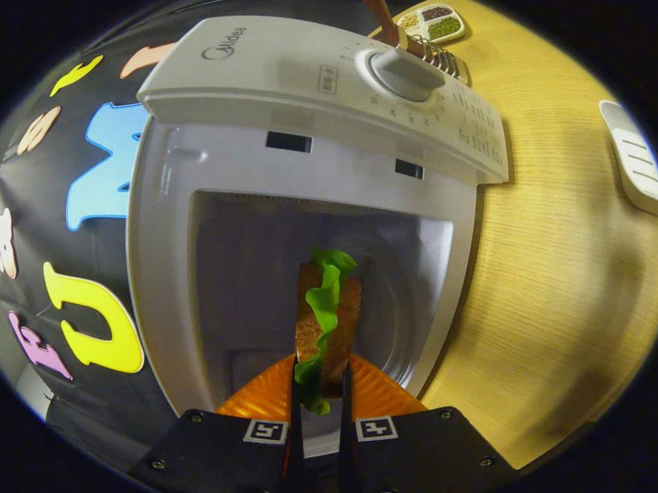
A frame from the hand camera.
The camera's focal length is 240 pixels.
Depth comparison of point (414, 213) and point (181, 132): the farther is point (414, 213).
